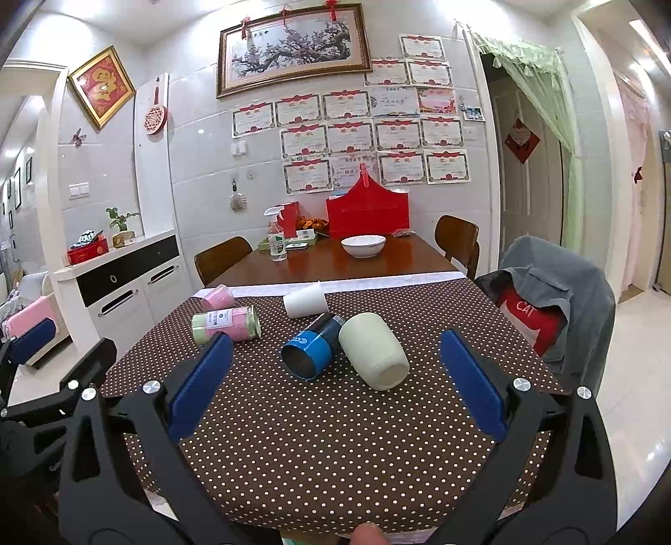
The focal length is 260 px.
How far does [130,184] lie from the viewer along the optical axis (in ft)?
4.52

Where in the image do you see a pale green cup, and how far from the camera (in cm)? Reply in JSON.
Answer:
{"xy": [374, 351], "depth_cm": 32.3}

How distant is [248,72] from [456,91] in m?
1.28

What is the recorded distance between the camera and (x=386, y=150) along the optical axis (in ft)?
4.45

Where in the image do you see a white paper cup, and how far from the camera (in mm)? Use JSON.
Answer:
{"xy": [305, 301], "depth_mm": 539}

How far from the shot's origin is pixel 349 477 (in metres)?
0.20

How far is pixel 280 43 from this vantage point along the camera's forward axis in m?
1.16

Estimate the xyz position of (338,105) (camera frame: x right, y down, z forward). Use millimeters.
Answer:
(4, -876, 1293)

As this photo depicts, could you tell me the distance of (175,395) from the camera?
65 millimetres

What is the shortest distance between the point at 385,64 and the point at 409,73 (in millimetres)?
152

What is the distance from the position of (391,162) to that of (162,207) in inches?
61.19

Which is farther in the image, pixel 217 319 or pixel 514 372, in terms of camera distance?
pixel 217 319

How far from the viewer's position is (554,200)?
60.46 inches

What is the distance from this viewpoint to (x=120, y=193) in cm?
127.9

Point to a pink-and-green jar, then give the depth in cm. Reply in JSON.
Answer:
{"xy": [227, 324], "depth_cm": 44.7}

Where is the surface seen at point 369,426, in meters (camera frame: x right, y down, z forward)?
(0.039, 0.205, 0.266)

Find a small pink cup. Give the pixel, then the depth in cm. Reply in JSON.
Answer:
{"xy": [218, 297], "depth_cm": 58.9}

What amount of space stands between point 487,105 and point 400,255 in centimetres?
121.7

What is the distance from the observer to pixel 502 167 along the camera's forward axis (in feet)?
6.71

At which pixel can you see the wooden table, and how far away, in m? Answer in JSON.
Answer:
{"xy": [378, 262], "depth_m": 0.875}

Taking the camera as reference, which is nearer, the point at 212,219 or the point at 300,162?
the point at 300,162

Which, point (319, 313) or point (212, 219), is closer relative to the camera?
point (319, 313)

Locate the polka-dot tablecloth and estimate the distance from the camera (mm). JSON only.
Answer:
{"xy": [335, 439], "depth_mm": 253}
